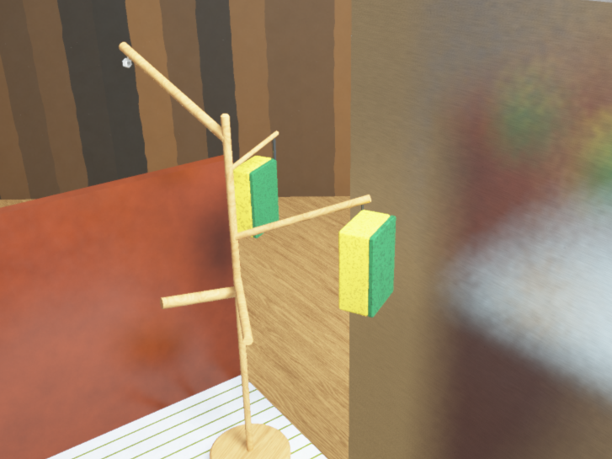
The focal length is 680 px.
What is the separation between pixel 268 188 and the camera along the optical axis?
0.833 metres

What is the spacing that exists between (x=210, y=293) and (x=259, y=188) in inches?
5.43

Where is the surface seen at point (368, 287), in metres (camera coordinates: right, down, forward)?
(0.065, 0.060, 0.708)

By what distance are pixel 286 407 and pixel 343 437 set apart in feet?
0.748

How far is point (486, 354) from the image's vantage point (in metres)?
0.952

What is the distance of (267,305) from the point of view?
2.782m

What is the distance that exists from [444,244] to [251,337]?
40.0 centimetres

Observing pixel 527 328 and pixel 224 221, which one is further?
pixel 224 221

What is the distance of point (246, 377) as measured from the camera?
0.862 metres

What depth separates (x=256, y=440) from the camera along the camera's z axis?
0.933 metres

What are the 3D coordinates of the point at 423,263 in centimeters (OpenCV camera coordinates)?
(17.5, 5.0, 101.0)

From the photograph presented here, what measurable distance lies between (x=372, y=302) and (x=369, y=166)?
386mm

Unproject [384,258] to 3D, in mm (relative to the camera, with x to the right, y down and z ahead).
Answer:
(83, 31, 720)

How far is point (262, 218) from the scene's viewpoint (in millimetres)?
834

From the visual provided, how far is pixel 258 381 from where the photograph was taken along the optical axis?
2336 millimetres

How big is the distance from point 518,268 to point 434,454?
0.415 m

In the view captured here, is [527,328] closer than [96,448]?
Yes

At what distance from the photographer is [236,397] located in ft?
3.403

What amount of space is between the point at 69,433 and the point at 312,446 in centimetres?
33.6

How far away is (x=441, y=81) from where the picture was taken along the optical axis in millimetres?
883
